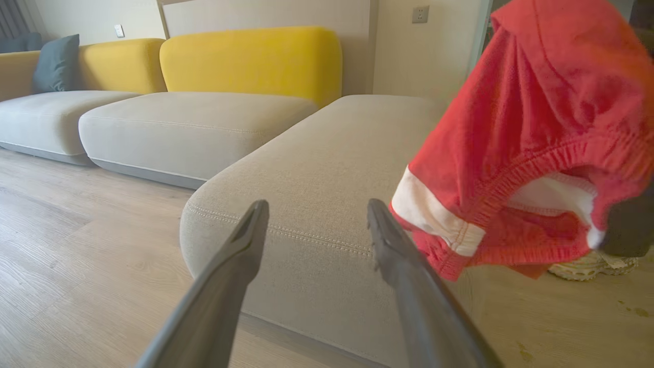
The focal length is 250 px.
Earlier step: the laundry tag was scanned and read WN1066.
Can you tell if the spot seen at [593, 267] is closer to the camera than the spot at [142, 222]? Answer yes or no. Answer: Yes.
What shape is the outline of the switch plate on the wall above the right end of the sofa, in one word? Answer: Rectangular
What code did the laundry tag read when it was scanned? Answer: The laundry tag read WN1066.
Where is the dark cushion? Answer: The dark cushion is on the sofa, leaning against the yellow backrest at the left.
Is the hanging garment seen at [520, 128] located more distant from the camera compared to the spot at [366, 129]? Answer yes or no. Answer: No.
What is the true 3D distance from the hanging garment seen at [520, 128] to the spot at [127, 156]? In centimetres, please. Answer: 142.1cm.
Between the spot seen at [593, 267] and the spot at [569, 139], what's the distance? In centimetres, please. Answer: 87.3cm.
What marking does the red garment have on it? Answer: It has a white band on the red fabric.
